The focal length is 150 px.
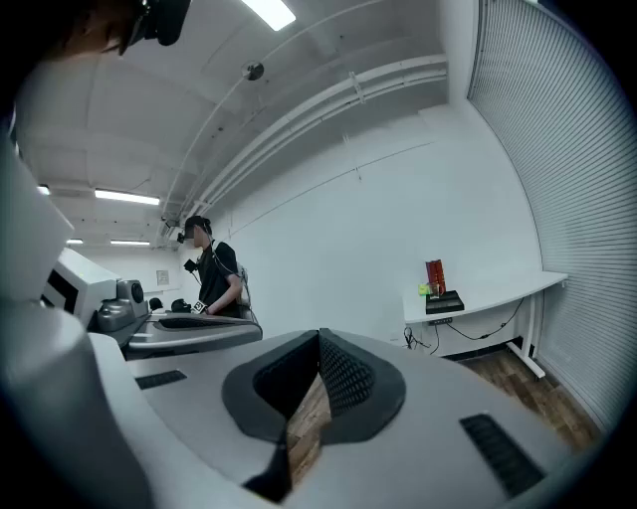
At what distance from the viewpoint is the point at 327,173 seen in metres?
1.69

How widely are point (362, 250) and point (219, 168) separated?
3189 mm

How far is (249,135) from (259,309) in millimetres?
2937

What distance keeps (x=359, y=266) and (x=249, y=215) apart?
200.6 cm

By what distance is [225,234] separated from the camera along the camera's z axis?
2777 mm

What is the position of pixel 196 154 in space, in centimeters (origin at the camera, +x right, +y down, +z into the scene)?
(-248.6, -204.7, 221.3)

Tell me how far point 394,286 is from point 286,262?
1.32 metres

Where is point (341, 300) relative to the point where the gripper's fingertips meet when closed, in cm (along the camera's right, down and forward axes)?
(25.4, 44.0, 146.0)

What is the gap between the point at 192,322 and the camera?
10.5 centimetres

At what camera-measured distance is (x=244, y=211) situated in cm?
247.6

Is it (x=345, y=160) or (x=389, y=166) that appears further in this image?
(x=345, y=160)

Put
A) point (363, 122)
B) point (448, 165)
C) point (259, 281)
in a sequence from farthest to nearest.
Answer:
point (259, 281), point (363, 122), point (448, 165)

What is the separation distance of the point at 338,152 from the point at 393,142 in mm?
650

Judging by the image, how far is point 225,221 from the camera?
2801 mm

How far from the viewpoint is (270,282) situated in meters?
2.09

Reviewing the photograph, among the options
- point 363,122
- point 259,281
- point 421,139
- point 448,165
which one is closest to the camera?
point 448,165

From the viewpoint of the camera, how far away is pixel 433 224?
1158 mm

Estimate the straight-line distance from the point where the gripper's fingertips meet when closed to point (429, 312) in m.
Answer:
0.94

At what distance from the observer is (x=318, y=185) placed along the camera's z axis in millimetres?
1755

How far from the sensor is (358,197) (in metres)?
1.51

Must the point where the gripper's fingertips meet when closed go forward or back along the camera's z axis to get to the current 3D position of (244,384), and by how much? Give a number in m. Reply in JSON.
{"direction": "back", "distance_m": 0.064}

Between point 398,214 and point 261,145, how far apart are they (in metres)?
1.84

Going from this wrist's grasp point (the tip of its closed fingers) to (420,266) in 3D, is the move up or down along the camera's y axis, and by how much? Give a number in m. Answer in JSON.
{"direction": "down", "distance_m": 0.056}

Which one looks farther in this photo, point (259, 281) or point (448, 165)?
point (259, 281)

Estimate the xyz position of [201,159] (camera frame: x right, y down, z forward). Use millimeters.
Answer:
(-2461, -2007, 2365)

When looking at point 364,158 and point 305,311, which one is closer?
point 364,158

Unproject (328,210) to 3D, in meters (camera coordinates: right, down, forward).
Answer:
(0.115, -0.510, 1.672)
